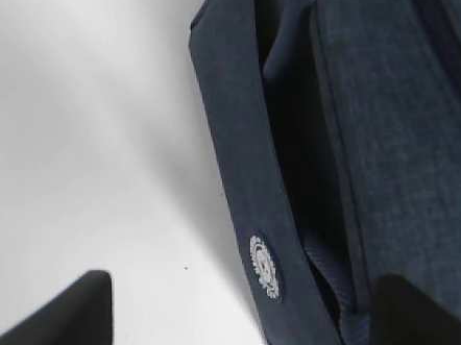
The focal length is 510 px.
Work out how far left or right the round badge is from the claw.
Right: 1.1 centimeters.
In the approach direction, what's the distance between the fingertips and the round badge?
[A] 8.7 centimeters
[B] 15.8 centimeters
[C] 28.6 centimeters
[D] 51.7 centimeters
[A]
